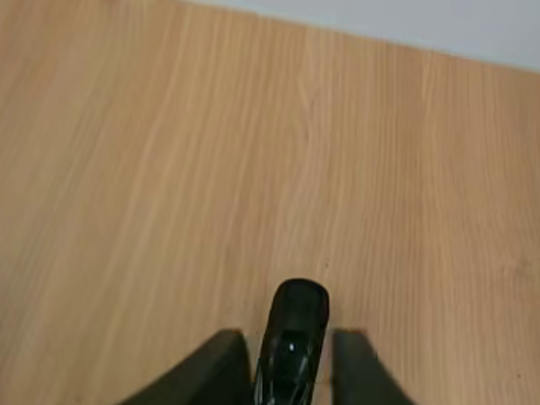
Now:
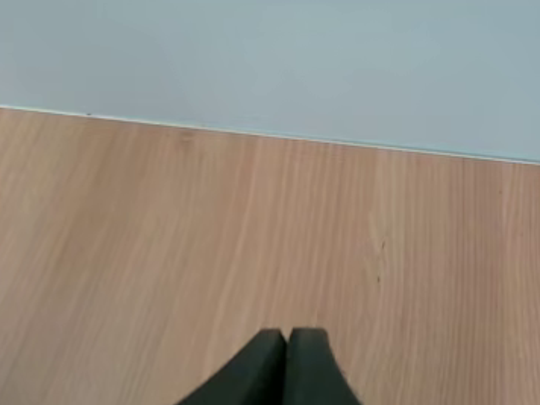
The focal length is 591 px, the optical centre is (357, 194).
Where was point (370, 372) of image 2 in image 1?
[299, 209]
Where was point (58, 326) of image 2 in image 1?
out of view
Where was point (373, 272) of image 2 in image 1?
[302, 126]
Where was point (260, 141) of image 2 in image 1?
[189, 5]
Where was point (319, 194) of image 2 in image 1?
[249, 56]
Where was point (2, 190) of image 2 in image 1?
out of view
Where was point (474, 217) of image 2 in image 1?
[396, 90]
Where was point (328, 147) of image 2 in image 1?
[258, 18]
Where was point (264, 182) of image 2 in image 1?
[194, 41]
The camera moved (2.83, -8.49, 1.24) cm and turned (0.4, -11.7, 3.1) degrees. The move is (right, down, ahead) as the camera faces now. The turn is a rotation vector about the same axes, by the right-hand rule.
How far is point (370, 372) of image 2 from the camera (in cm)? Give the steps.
Same point in image 1: (299, 209)
Lens distortion: small
Without the rotation = (299, 209) rotated by (-0.4, 11.7, -3.1) degrees = (421, 213)
Parallax in y = 213 - 372 = -159 px
Pixels from centre = 213 - 194 = 19 px
Depth = (focal length * move down - pixels from centre * move ahead) / parallax = (591 * (-8.49) - 19 * 1.24) / (-159) = (-5017.59 - 23.56) / (-159) = -5041.15 / (-159) = 31.7 cm
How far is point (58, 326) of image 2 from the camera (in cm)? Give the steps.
Same point in image 1: out of view, so can't triangulate
Depth by eye ≈ 32.6 cm
